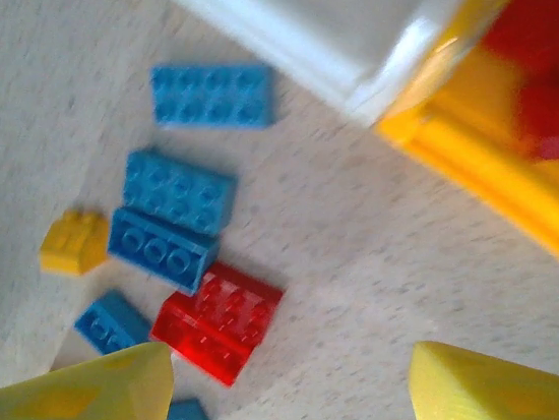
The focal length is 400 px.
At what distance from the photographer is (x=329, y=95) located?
17.4 centimetres

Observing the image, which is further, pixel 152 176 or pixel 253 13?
pixel 152 176

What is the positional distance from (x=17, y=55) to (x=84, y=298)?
17.3cm

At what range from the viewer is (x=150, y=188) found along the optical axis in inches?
9.06

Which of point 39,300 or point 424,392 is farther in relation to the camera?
point 39,300

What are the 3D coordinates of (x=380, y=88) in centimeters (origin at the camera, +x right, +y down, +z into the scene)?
(3.8, -4.6, 14.9)

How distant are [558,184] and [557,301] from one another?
0.08m

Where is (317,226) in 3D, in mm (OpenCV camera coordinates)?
(22, 9, 229)

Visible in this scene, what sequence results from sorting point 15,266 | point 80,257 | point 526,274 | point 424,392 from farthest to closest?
point 15,266 > point 80,257 > point 526,274 > point 424,392

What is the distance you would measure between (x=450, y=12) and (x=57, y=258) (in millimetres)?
251

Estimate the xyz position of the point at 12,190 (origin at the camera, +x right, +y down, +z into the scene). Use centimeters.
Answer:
(-19.4, -1.4, 28.9)

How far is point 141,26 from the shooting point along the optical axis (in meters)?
0.23

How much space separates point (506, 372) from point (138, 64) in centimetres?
23.3

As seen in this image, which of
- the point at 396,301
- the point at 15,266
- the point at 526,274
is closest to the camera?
the point at 526,274

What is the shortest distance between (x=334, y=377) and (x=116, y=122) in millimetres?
214

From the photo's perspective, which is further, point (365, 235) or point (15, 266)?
point (15, 266)

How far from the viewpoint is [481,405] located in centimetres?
6.1

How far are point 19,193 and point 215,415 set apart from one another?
21.8cm

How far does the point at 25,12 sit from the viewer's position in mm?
244

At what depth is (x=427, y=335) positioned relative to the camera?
0.23m

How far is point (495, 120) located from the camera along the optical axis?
181mm

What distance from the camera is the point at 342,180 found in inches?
8.56

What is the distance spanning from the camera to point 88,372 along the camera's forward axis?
7.4cm
